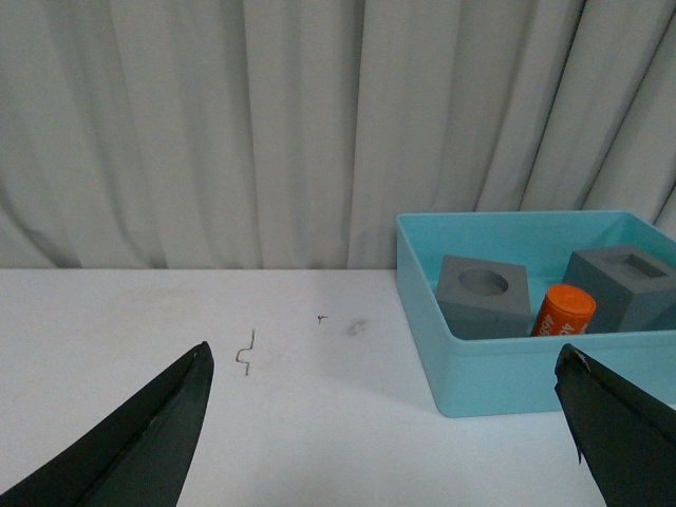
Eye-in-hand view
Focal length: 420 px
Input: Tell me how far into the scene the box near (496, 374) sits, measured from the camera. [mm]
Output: Approximately 358 mm.
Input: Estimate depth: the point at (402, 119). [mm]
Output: Approximately 478 mm.
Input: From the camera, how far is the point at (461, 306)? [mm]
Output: Approximately 406 mm.
